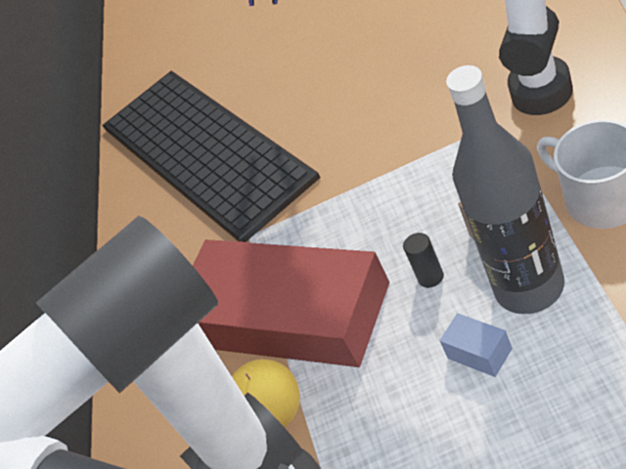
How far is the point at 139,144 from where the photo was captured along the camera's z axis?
1432mm

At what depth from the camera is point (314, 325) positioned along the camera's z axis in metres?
1.08

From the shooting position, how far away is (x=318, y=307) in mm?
1090

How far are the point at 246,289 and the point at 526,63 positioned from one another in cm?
40.9

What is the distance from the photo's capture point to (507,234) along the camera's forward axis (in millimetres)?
969

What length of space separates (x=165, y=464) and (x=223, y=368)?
1.203 feet

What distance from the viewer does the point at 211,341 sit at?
1.16 meters

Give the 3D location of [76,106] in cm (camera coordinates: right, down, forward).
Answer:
(-37.4, -20.2, 166.1)

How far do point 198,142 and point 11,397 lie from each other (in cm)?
79.0

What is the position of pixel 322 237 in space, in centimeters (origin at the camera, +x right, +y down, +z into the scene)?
(1.1, 0.4, 123.0)

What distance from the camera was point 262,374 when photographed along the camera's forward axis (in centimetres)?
104.5

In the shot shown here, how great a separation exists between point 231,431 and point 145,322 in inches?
8.78

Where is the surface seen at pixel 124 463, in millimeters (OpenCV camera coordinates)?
(-202, 246, 1122)

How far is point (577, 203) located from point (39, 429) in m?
0.64

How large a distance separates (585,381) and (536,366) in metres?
0.05

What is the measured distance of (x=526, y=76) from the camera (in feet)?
3.97

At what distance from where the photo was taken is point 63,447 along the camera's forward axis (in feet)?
2.19

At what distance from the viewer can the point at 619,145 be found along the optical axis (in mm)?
1111
